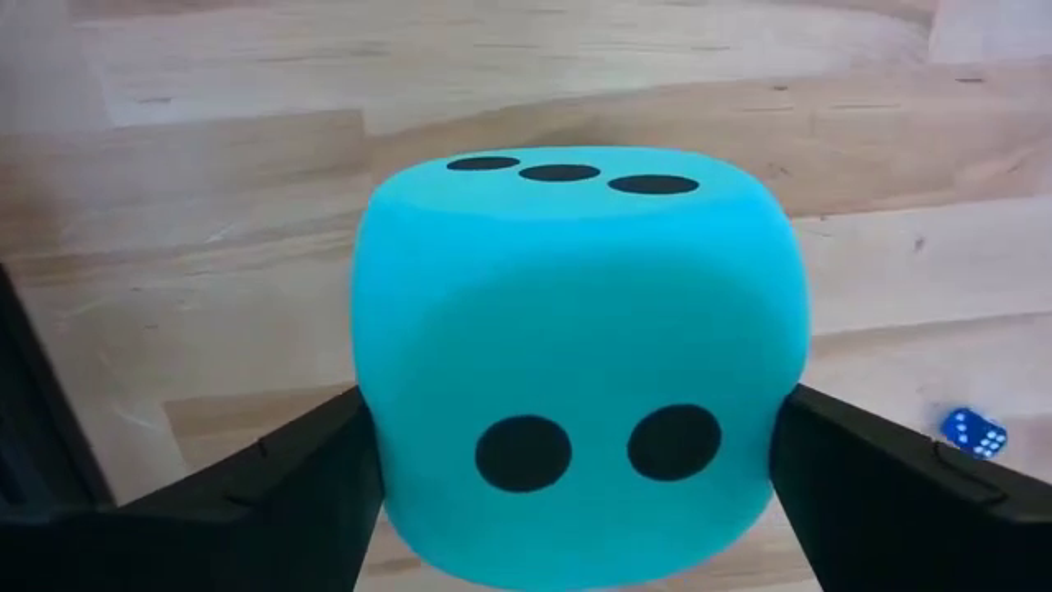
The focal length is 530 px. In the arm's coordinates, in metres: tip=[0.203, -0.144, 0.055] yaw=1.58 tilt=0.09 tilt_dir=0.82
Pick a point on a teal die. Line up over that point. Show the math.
Teal die: pixel (574, 362)
Where the gripper would land: (580, 393)
Error right in the image ≈ -0.005 m
Error up in the image ≈ 0.021 m
Image right, in the arm's axes = (cos(yaw), sin(yaw)) = (cos(1.58), sin(1.58)) = (-0.009, 1.000)
Image up, in the arm's axes = (-sin(yaw), cos(yaw)) = (-1.000, -0.009)
Move = error right × image right + error up × image up = -0.005 × (-0.009, 1.000) + 0.021 × (-1.000, -0.009) = (-0.021, -0.005) m
Target = tip + move = (0.203, -0.144) + (-0.021, -0.005) = (0.182, -0.149) m
Length of the move = √((-0.021)² + (-0.005)²) = 0.022 m
Lined up before the move (within 0.02 m)? 0.022 ≥ 0.02, so no
